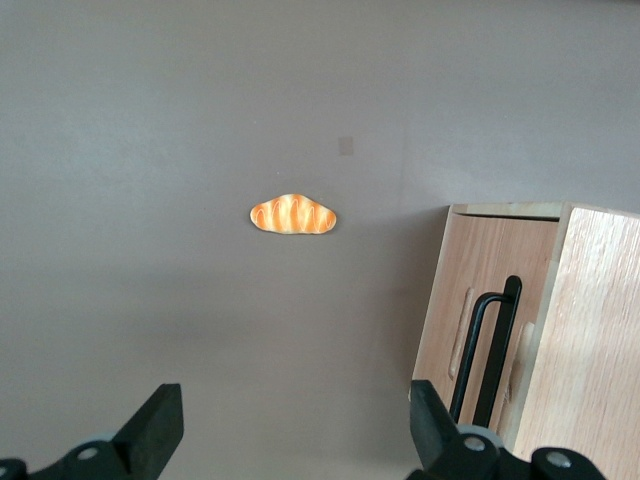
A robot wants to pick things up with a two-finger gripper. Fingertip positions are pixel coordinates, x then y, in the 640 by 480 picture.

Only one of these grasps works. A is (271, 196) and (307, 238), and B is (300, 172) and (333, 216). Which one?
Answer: A

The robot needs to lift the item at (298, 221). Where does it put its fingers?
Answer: [[293, 189], [293, 237]]

